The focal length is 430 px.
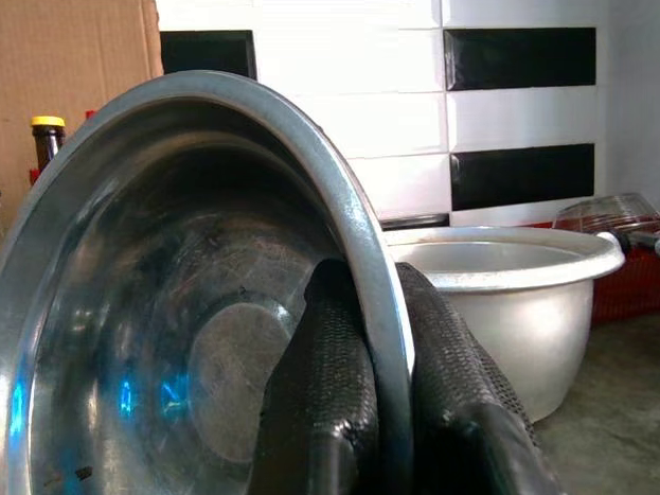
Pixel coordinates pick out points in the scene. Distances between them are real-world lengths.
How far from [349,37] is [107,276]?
61.0 cm

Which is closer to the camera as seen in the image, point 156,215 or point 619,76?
point 156,215

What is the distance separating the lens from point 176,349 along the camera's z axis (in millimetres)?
146

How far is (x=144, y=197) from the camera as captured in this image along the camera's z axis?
0.140m

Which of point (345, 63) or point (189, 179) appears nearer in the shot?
point (189, 179)

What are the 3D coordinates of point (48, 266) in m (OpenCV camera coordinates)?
(-0.094, 0.006, 0.142)

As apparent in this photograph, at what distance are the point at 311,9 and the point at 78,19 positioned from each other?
0.315 m

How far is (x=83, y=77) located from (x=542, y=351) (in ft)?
1.982

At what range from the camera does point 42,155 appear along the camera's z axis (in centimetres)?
40.9

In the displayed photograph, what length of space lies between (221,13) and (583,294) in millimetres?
587

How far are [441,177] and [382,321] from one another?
684 mm

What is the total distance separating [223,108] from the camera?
9.3 cm

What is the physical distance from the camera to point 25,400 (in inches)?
5.60

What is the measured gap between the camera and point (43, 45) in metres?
0.532

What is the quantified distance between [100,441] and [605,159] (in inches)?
35.48

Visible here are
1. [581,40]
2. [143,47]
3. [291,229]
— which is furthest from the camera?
[581,40]

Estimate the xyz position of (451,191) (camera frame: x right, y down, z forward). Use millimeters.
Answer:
(206, -95, 720)

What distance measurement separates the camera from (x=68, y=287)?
0.146 metres

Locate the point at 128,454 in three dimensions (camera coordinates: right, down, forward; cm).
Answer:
(-6.7, 6.9, 14.3)

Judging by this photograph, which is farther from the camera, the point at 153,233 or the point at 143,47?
the point at 143,47

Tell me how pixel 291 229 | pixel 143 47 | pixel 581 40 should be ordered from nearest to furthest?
pixel 291 229, pixel 143 47, pixel 581 40

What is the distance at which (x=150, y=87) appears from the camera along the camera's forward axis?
0.335 feet

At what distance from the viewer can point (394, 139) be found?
0.683 meters
